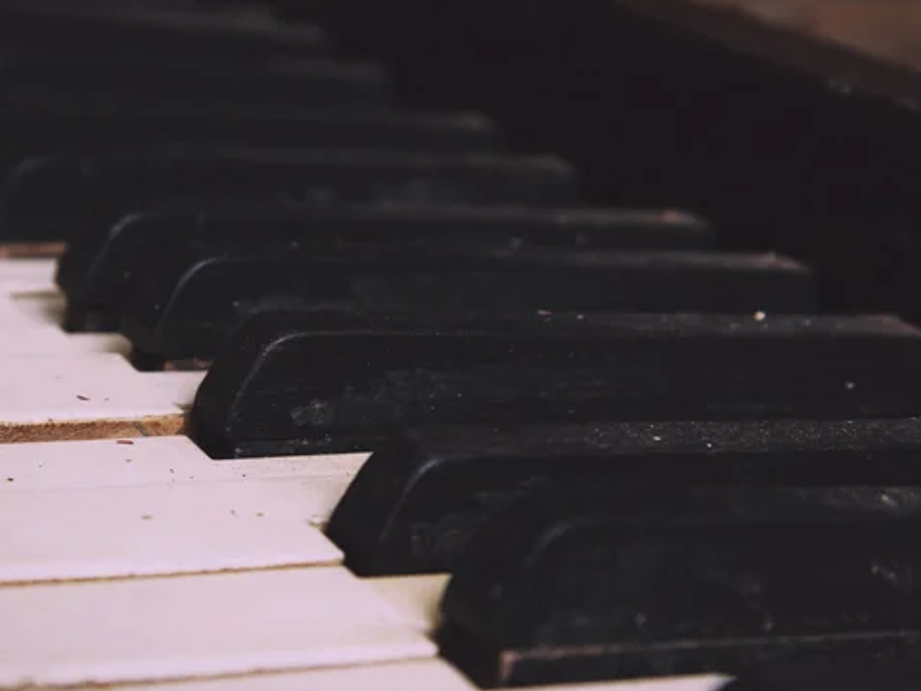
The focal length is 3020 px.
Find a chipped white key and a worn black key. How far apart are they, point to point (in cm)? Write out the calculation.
Chipped white key: at (131, 636), depth ≈ 27.9 cm
Worn black key: at (443, 291), depth ≈ 37.8 cm
Gap across the image ≈ 4.7 cm
Depth gap = 37.8 - 27.9 = 9.9 cm
Distance = √(gap across the image² + depth gap²) = √(4.7² + 9.9²) = 11.0 cm
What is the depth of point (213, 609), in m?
0.286
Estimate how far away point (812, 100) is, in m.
0.413
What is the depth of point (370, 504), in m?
0.305
